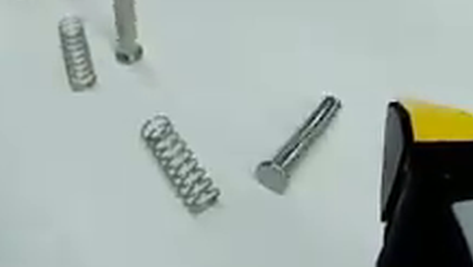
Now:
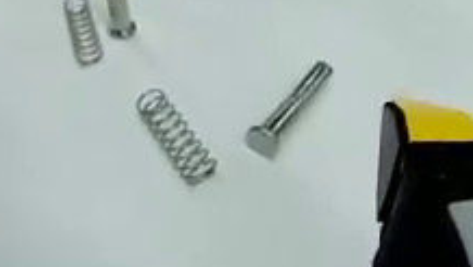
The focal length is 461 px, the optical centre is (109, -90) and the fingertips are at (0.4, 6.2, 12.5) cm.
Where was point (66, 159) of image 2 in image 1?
[66, 183]
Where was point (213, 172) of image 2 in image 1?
[216, 201]
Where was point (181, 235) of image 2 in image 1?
[182, 263]
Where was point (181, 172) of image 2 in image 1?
[184, 200]
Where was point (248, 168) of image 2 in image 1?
[255, 200]
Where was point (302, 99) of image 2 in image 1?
[312, 134]
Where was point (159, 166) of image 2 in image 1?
[162, 193]
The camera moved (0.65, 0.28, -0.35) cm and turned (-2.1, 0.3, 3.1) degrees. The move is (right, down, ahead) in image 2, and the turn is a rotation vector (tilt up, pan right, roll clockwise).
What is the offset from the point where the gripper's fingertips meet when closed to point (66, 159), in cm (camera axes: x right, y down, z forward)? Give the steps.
Match in image 1: (66, 183)
Lens distortion: too large to triangulate
Depth by eye: about 19.0 cm
Right of the camera: about -2.0 cm
Down from the camera: about 11.5 cm
From the fingertips = (right, down, depth) - fingertips = (-2.0, 11.5, 19.0) - (0.4, 6.2, 12.5) = (-2.4, 5.3, 6.5) cm
Would the fingertips close on that exact spot? no
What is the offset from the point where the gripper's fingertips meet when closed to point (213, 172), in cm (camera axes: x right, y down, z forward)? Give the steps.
Match in image 1: (216, 201)
Lens distortion: too large to triangulate
Depth by eye: about 17.2 cm
Right of the camera: about 4.5 cm
Down from the camera: about 11.3 cm
From the fingertips = (right, down, depth) - fingertips = (4.5, 11.3, 17.2) - (0.4, 6.2, 12.5) = (4.1, 5.1, 4.7) cm
Would the fingertips close on that exact spot? no
